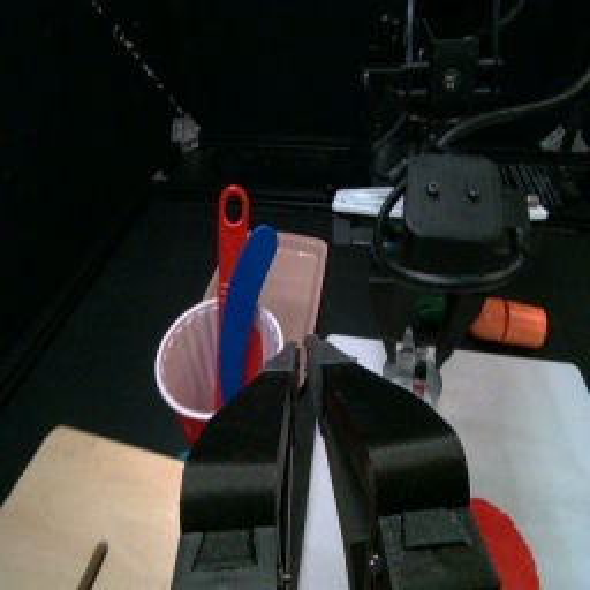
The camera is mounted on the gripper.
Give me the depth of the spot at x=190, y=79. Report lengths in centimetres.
Looks like 67.4 centimetres.
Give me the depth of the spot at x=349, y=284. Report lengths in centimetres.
Looks like 46.9 centimetres.
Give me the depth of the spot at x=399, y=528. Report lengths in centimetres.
Looks like 7.0 centimetres.
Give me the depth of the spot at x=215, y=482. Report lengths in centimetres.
Looks like 7.0 centimetres.
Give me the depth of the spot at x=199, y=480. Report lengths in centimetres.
Looks like 7.0 centimetres.
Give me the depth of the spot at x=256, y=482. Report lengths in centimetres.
Looks like 7.0 centimetres.
